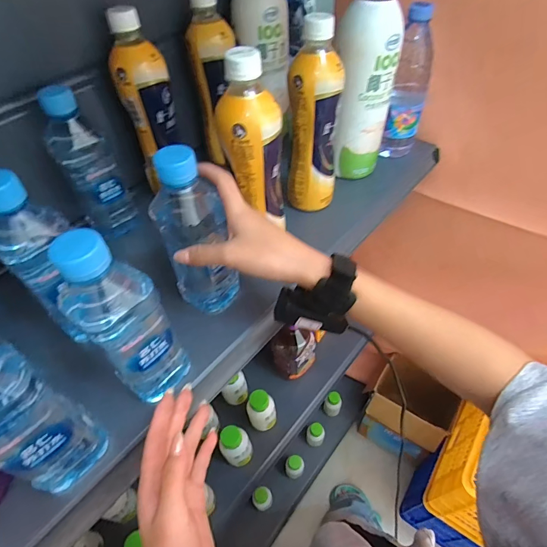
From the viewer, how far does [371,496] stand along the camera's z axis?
1.250 meters

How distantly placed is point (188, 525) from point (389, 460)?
1.269 metres

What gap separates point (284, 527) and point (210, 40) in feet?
4.293

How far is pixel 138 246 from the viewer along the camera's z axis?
50.9 centimetres

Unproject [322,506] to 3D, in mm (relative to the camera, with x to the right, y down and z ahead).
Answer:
(175, 825, 1210)

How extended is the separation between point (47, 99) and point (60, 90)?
0.61 inches

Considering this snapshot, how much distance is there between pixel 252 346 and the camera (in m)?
0.398

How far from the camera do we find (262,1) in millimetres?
510

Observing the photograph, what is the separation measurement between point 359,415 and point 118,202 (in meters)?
1.139

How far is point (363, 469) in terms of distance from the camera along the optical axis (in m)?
1.285

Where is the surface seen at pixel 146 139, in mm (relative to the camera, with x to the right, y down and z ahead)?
(-161, -169, 481)

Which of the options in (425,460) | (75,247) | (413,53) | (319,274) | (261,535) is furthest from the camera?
(425,460)

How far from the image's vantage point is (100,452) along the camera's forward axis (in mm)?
305

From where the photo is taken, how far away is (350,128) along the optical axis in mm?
505

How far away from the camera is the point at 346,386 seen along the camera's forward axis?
1302 mm

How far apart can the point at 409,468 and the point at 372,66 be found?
125.3 centimetres

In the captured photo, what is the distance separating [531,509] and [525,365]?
10.7 centimetres

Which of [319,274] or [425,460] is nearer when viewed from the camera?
[319,274]

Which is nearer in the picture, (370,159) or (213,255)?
(213,255)

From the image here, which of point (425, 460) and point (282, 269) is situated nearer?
point (282, 269)

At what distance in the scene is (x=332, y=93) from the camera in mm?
410

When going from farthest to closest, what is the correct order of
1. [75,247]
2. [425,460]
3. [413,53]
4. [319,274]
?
1. [425,460]
2. [413,53]
3. [319,274]
4. [75,247]

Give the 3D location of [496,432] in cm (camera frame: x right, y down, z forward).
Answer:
(17.4, 12.5, 26.6)
